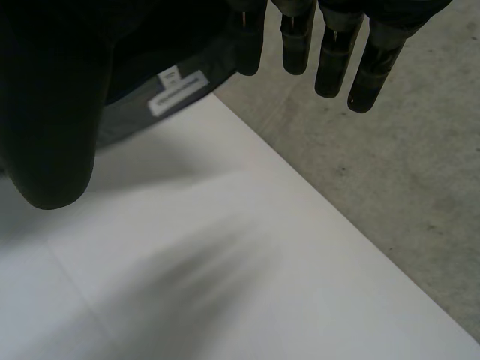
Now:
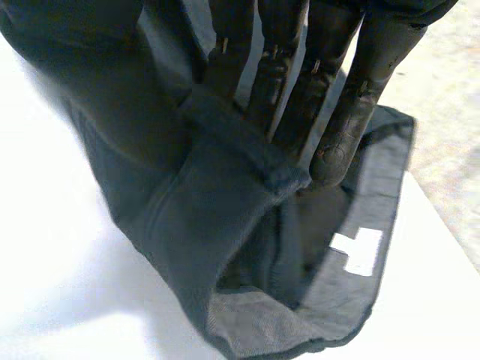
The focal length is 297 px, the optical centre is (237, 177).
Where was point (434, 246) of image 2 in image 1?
[277, 183]
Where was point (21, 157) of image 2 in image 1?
out of view
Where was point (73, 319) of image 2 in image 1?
out of view
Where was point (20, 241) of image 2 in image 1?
out of view
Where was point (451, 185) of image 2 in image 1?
[282, 131]
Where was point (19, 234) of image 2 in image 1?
out of view
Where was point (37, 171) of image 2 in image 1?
out of view
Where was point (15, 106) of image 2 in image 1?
out of view
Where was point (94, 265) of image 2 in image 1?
out of view
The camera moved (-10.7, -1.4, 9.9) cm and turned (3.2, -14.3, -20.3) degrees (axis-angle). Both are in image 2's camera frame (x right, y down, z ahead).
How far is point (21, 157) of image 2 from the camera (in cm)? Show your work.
Match in image 1: out of view, so can't triangulate
Estimated depth ≈ 28.0 cm
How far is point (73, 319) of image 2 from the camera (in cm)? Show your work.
Match in image 1: out of view, so can't triangulate
Estimated depth ≈ 24.2 cm
